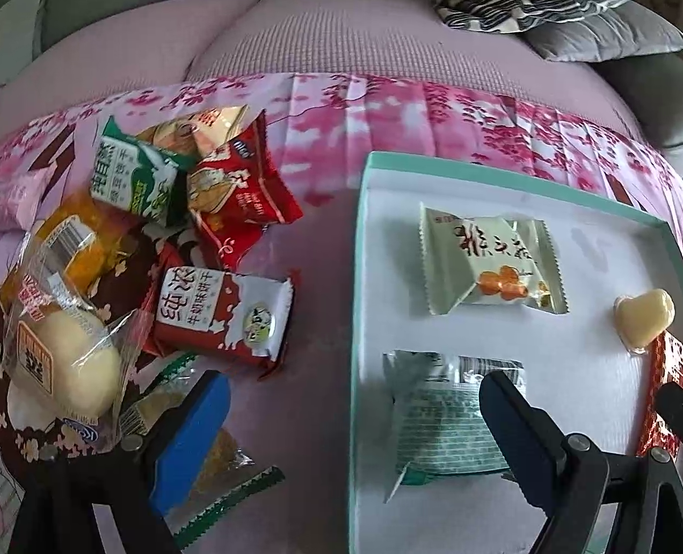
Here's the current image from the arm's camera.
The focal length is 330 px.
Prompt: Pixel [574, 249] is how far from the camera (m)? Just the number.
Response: 0.197

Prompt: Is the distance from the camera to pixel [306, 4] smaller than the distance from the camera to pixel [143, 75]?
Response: No

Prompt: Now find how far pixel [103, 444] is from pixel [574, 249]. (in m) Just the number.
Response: 0.322

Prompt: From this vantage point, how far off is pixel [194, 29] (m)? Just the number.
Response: 0.419

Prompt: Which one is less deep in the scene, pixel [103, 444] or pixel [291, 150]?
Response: pixel [103, 444]

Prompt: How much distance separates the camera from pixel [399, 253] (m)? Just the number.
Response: 0.185

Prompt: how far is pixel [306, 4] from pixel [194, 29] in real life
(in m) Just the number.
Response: 0.203

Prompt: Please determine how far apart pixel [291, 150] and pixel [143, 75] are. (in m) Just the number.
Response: 0.321

